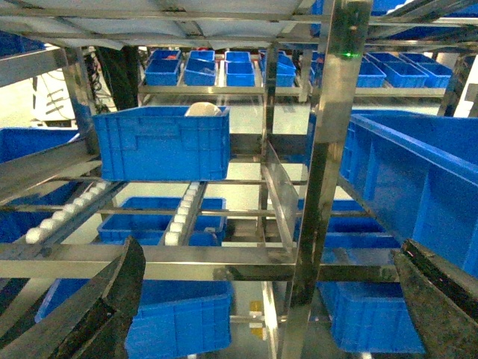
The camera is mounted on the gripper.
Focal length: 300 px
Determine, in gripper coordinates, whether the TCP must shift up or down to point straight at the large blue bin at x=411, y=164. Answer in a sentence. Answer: To aim directly at the large blue bin at x=411, y=164, the end effector must shift, in its own frame, down.
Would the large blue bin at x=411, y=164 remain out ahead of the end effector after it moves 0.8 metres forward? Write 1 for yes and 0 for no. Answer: 0
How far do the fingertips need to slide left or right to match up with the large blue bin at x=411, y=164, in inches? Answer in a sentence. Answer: The left/right gap between the gripper fingers and the large blue bin at x=411, y=164 measures 9.5 inches right.
